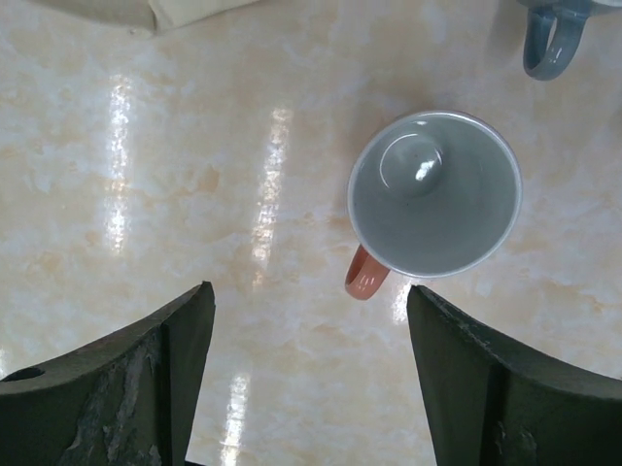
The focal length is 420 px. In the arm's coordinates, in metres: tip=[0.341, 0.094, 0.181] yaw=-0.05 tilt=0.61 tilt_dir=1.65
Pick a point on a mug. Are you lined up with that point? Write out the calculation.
Mug: at (434, 186)
Going straight down, the gripper lands at: (335, 205)
Error right in the picture ~ 0.069 m
Error up in the picture ~ 0.016 m
Picture right, in the arm's axes = (cos(yaw), sin(yaw)) = (cos(-0.05), sin(-0.05)) = (0.999, -0.050)
Picture up, in the arm's axes = (-sin(yaw), cos(yaw)) = (0.050, 0.999)
Move = error right * picture right + error up * picture up = 0.069 * (0.999, -0.050) + 0.016 * (0.050, 0.999) = (0.070, 0.013) m
New position = tip + move = (0.341, 0.094) + (0.070, 0.013) = (0.411, 0.107) m
Distance to move = sqrt(0.070**2 + 0.013**2) = 0.071 m
Lined up (within 0.02 m)? 0.071 >= 0.02, so no
